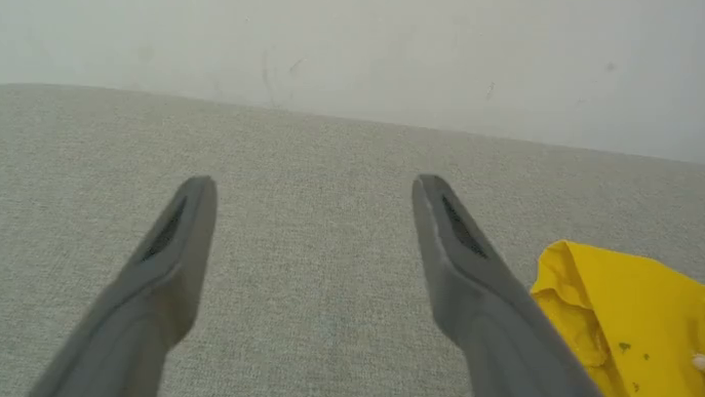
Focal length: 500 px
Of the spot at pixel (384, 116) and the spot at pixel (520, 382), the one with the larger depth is the spot at pixel (384, 116).
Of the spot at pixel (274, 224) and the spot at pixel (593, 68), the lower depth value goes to the spot at pixel (274, 224).
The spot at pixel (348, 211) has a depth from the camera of 12.6 inches.
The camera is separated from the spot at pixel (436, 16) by 21.5 inches.
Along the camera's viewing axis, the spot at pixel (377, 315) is 9.9 inches out.
